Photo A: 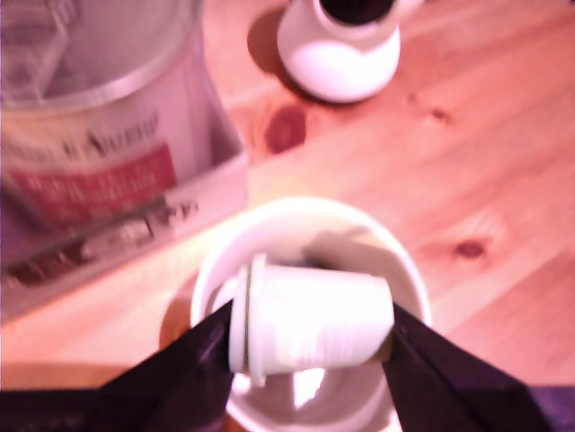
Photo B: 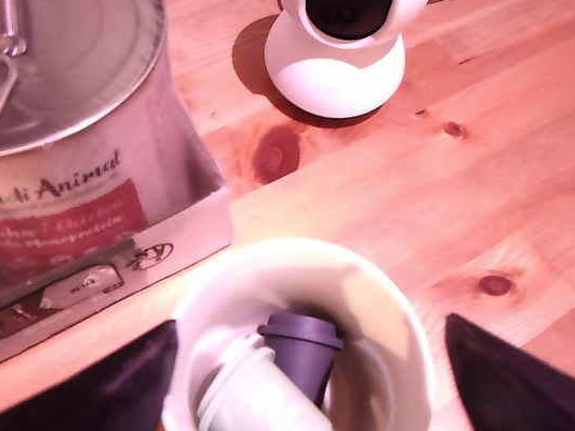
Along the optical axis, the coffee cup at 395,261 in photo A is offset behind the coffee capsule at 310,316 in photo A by 5 cm.
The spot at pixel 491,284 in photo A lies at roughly 23 cm from the camera.
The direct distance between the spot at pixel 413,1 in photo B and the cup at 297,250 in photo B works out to 13 cm.
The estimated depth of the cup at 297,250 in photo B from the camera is 17 cm.
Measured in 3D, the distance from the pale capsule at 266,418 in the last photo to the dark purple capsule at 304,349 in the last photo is 3 cm.
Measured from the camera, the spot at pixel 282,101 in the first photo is 27 cm away.
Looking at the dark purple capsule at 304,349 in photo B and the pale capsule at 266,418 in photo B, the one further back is the dark purple capsule.
